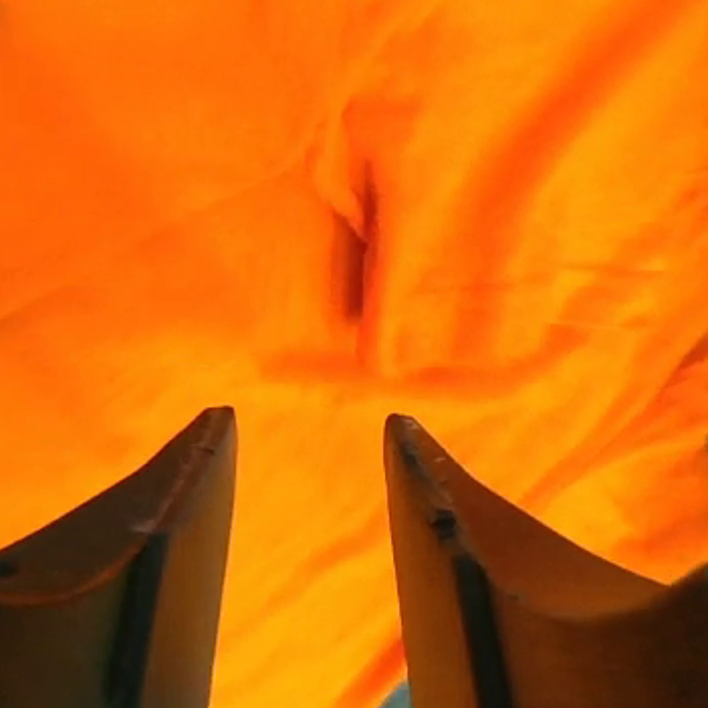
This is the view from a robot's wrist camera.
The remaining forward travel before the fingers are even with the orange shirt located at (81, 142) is 4.2 centimetres.
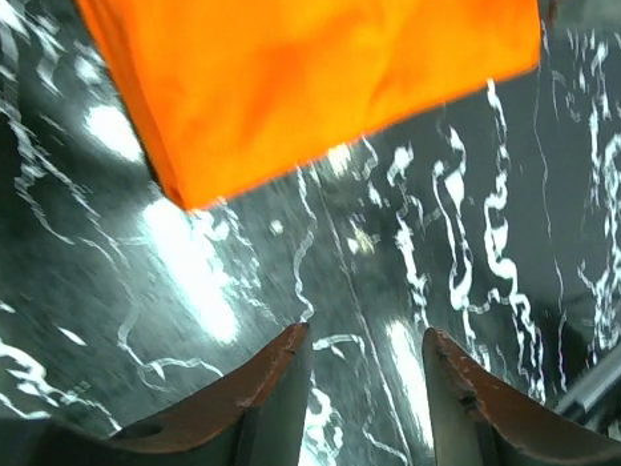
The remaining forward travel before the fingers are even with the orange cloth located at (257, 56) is 11.1 centimetres.
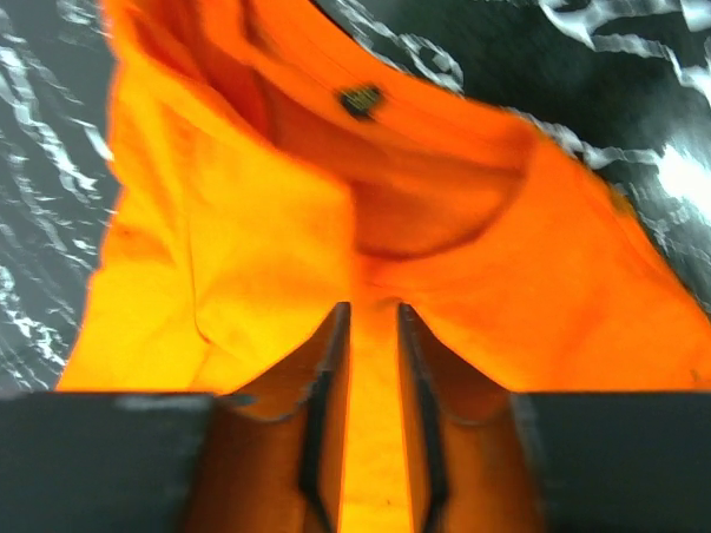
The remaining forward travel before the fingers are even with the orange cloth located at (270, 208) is 8.1 centimetres.
